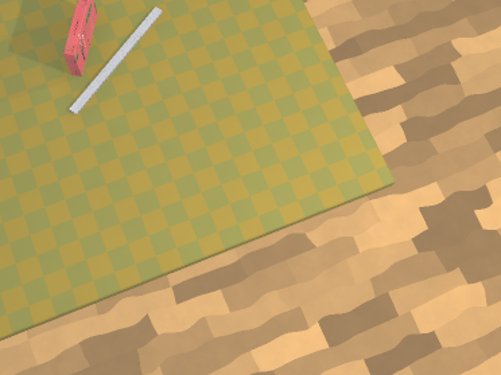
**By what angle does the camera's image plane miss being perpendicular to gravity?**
16°

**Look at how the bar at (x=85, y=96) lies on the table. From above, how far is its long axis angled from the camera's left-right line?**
56°

